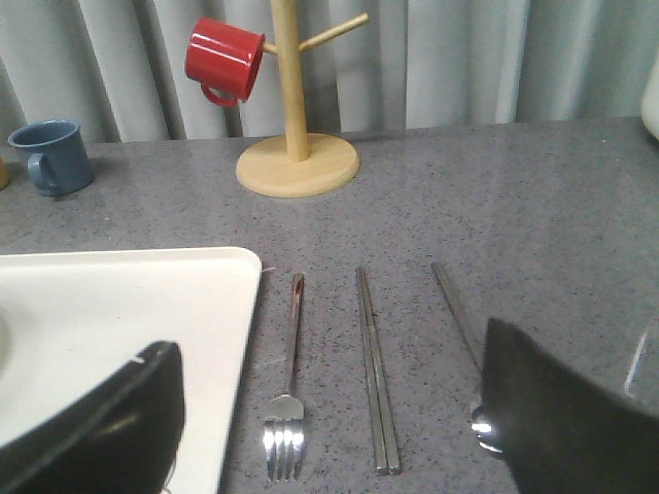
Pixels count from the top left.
1. How far does the red mug at (224, 54) lie from the point of view of this shot? In metres, please.
0.51m
2. What's the minimum gripper opening that fits around the red mug at (224, 54)? In metres, please.
0.07m
3. Please compare the wooden mug stand at (301, 164) and the fork at (284, 412) and say which is nearer to the camera.
the fork
